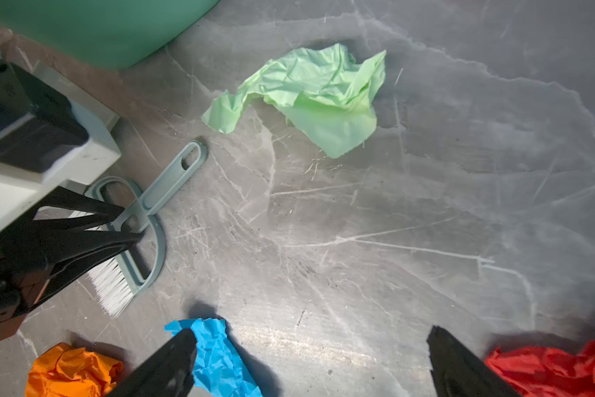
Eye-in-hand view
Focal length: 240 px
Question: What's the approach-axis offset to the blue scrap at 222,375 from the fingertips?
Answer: 4.9 cm

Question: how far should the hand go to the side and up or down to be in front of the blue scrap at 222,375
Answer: Left: 6.8 cm; down: 10.8 cm

